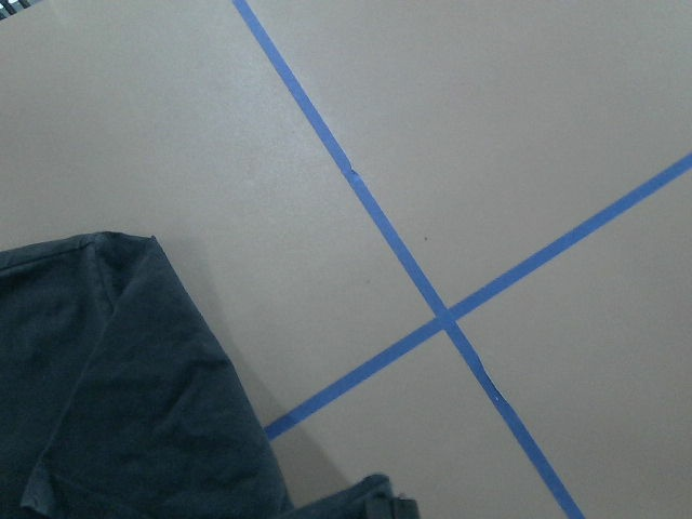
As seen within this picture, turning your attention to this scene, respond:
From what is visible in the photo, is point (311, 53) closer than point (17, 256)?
No

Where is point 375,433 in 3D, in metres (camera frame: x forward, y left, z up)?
(0.340, -0.019, -0.119)

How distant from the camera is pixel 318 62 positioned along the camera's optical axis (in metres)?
0.412

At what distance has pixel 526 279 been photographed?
367 millimetres

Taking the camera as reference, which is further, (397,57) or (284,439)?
(397,57)

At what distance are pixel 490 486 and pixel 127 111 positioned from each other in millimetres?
388

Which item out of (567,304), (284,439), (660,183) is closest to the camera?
(284,439)

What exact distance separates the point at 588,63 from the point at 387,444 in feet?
1.126

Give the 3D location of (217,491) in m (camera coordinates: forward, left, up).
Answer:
(0.313, 0.081, -0.146)

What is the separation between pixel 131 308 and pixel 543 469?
0.302m

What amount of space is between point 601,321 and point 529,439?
0.328 feet

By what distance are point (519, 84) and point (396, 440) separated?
29.4 cm

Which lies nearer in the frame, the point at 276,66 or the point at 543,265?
the point at 543,265

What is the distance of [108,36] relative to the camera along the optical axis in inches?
16.43

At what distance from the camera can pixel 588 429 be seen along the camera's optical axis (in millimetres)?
342

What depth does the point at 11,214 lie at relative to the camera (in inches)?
14.83

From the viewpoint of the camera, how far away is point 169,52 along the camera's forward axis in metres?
0.414

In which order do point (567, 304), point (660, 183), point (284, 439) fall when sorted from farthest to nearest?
point (660, 183), point (567, 304), point (284, 439)

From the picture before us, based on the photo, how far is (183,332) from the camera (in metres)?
0.345

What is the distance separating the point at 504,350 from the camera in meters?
0.354

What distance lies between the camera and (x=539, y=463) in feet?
1.102

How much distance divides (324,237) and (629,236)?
0.753 ft

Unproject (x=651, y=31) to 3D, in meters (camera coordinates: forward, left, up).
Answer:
(0.420, -0.257, 0.191)
